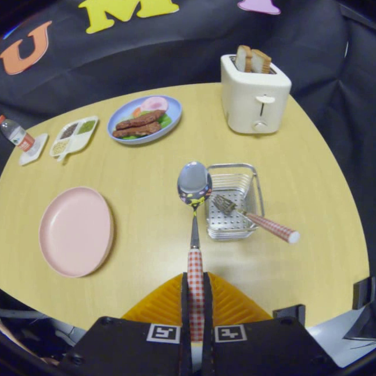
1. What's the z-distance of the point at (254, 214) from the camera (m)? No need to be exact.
approximately 0.22 m
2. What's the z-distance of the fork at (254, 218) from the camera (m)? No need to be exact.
approximately 0.22 m
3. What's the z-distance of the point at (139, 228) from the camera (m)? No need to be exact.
approximately 0.33 m
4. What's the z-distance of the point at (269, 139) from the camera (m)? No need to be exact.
approximately 0.40 m
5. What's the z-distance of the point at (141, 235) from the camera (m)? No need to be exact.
approximately 0.33 m
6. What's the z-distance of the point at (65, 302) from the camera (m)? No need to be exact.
approximately 0.26 m
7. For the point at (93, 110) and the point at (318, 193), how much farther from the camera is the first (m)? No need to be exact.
approximately 0.26 m
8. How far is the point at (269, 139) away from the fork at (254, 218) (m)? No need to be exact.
approximately 0.27 m
